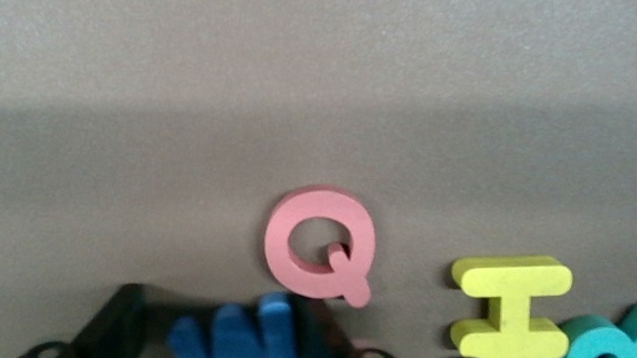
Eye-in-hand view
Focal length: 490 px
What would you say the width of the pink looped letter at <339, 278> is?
3.2 cm.

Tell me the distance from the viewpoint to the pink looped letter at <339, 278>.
14.3 cm.

